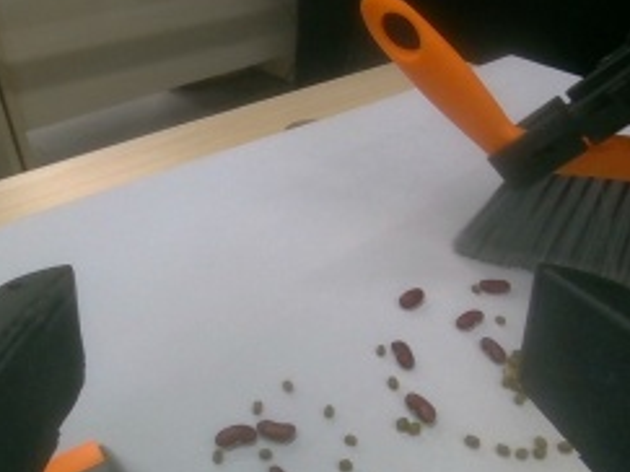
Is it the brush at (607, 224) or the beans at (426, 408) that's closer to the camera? the beans
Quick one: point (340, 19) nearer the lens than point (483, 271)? no
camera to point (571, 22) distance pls 90.5 cm
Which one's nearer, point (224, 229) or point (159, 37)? point (224, 229)
